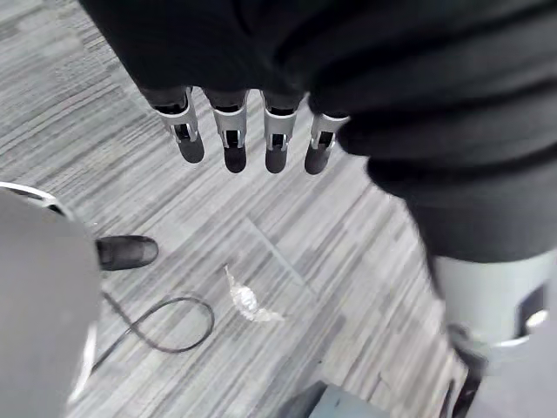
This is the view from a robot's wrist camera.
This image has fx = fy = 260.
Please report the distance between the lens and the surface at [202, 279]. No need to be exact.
About 60 cm.

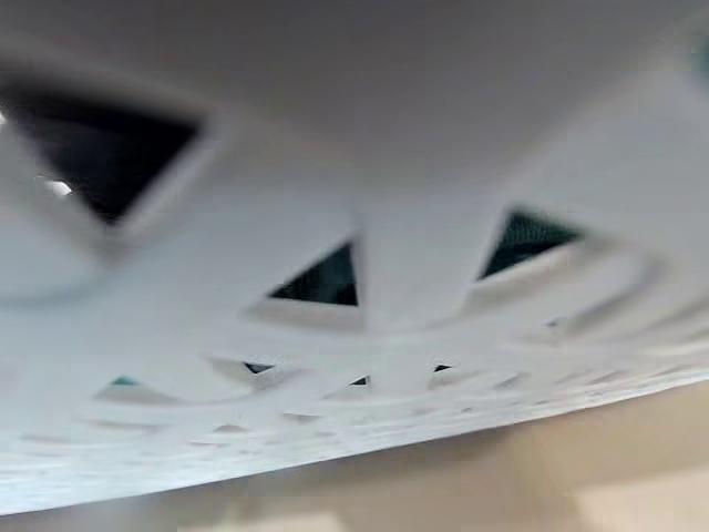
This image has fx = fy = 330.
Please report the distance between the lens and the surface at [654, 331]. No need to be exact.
About 9 cm.

